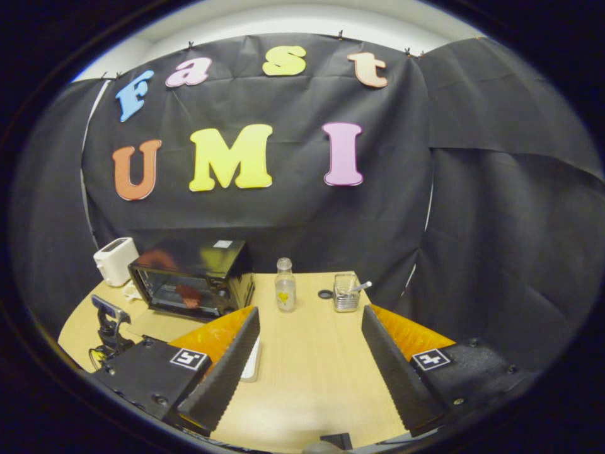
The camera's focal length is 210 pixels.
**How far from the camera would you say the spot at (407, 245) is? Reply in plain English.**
Maybe 879 mm.

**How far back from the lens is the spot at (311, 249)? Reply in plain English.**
It's about 867 mm away.

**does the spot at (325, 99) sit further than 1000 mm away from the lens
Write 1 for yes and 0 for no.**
0

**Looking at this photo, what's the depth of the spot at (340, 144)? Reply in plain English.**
Somewhere near 731 mm.

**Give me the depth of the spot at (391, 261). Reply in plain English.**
About 903 mm.

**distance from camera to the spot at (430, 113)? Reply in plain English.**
658 mm or so.

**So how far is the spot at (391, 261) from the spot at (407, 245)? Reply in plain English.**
Best guess: 119 mm.

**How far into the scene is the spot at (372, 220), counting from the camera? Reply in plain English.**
Approximately 841 mm.

